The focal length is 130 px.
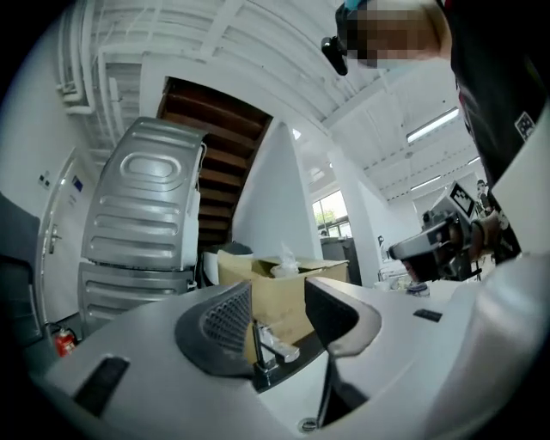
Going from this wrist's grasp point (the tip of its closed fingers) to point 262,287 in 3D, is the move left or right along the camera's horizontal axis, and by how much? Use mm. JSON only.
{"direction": "left", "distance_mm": 53}

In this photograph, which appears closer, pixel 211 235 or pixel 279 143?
pixel 279 143

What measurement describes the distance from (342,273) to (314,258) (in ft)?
0.952

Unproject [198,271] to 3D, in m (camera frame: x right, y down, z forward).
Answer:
(-0.859, 0.594, 1.258)

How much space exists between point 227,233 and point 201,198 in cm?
79.2

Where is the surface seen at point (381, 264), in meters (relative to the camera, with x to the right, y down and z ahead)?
(1.183, 0.527, 1.189)

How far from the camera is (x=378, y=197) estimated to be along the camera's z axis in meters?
3.553

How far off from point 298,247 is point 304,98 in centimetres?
172.6

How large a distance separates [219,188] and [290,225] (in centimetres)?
122.4

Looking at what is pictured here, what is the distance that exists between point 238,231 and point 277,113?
1.801 meters

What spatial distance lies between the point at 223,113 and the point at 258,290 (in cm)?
164.6

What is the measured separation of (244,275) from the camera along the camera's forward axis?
0.442 meters

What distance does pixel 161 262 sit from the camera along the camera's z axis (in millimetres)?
407

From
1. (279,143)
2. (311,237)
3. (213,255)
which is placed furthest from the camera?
(279,143)

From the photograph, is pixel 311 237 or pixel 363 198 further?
pixel 363 198

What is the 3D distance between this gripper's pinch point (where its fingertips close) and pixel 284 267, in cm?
50.3

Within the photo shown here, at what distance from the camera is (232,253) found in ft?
3.962

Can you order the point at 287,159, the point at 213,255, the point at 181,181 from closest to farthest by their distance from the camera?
the point at 181,181
the point at 213,255
the point at 287,159

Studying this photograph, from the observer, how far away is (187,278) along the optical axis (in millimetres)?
456

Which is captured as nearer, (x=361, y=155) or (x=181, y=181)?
(x=181, y=181)

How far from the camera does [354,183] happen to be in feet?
4.879

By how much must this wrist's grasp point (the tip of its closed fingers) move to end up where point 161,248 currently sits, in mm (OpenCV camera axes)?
(-481, 74, 313)

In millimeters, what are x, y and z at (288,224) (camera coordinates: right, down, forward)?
(108, 63, 1162)

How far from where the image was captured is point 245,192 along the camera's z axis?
2.085m

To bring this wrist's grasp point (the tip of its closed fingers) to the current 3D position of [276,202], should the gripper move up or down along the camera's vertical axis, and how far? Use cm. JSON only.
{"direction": "up", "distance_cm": 21.5}

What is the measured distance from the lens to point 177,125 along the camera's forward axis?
0.583 m

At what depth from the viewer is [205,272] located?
1.114m
